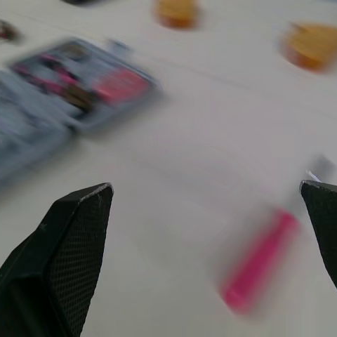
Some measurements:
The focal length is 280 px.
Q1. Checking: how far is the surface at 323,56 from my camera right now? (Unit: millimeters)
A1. 364 millimeters or so.

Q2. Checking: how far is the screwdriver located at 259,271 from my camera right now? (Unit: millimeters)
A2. Estimated at 177 millimeters.

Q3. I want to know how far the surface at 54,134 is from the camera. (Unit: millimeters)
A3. Approximately 292 millimeters.

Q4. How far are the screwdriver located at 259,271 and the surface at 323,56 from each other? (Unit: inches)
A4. approx 12.9 inches

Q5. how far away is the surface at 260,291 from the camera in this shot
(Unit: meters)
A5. Looks like 0.183 meters.

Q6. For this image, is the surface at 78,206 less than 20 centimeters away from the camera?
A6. Yes

